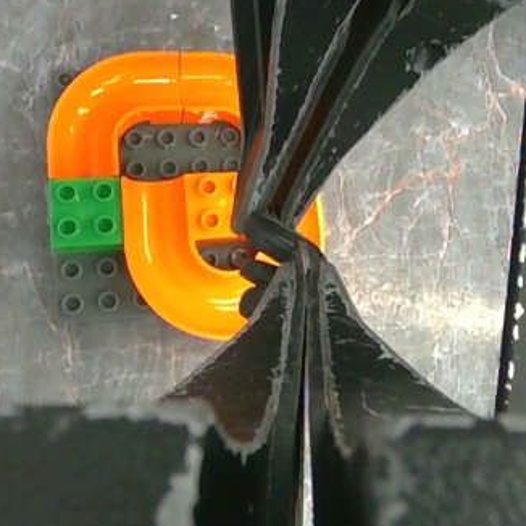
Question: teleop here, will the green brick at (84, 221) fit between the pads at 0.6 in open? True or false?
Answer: False

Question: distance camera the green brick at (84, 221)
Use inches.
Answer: Approx. 12.4 in

